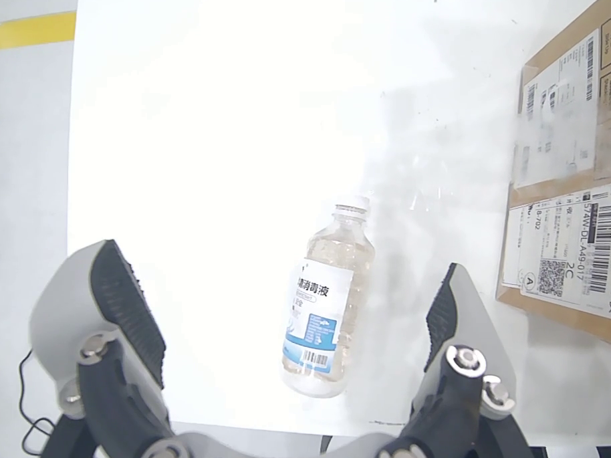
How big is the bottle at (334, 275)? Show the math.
Real size ≈ 17.9 cm
Endpoints: (306, 394), (353, 197)
Apparent size = √((353 − 306)² + (394 − 197)²) = 203 px
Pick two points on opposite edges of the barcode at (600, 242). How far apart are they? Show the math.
Real size ≈ 5.5 cm
Endpoints: (595, 292), (604, 205)
Apparent size = √((604 − 595)² + (292 − 205)²) = 87 px
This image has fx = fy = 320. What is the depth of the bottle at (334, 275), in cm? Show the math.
Depth = focal length × real size ÷ apparent size = 320 × 17.9 ÷ 203 = 28.2 cm
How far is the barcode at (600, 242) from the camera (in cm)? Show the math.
Depth = focal length × real size ÷ apparent size = 320 × 5.5 ÷ 87 = 20.2 cm
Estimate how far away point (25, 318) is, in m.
1.01
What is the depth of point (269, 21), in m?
0.34
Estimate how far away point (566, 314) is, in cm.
21.7
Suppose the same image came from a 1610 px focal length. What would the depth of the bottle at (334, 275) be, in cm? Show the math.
Depth = focal length × real size ÷ apparent size = 1610 × 17.9 ÷ 203 = 142.0 cm
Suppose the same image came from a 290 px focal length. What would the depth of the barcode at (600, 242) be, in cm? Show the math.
Depth = focal length × real size ÷ apparent size = 290 × 5.5 ÷ 87 = 18.3 cm
